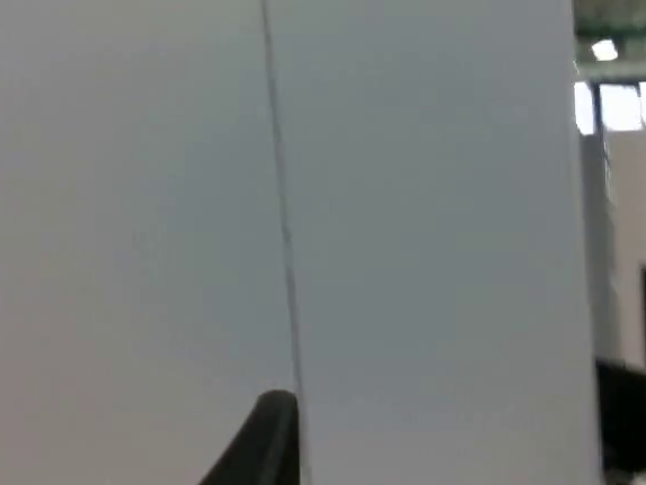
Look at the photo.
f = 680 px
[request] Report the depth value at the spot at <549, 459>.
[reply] 92.7 cm.
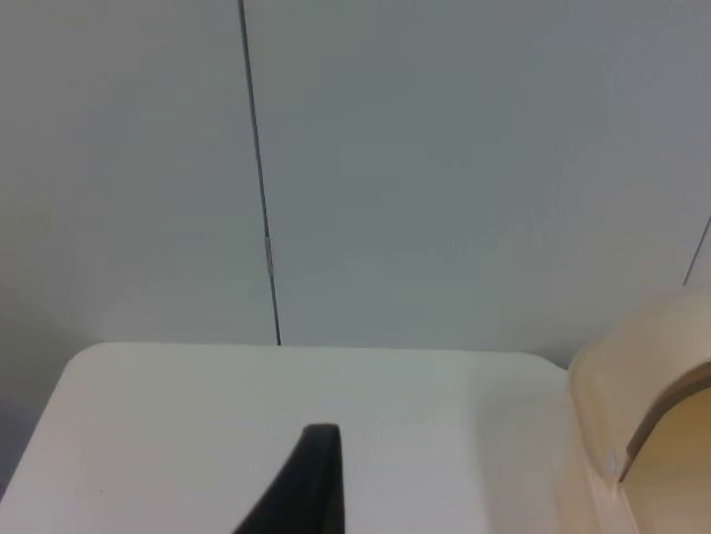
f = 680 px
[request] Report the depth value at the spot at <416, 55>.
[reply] 51.6 cm.
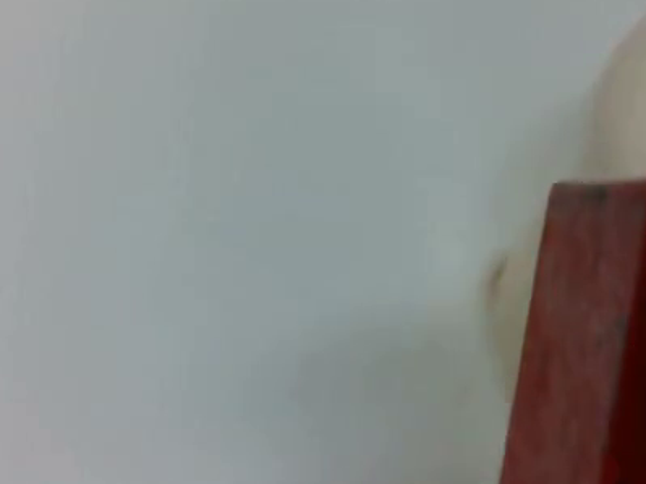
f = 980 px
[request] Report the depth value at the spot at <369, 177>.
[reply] 43.7 cm.
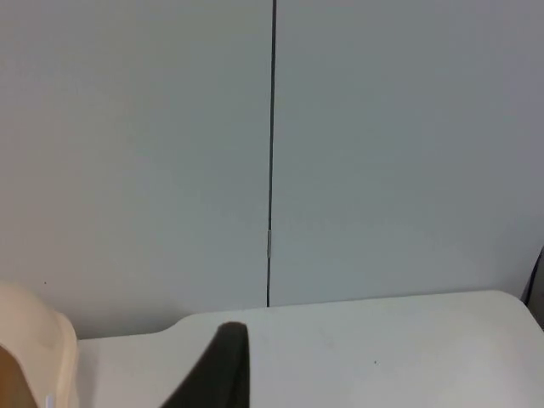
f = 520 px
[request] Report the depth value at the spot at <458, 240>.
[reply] 70.5 cm.
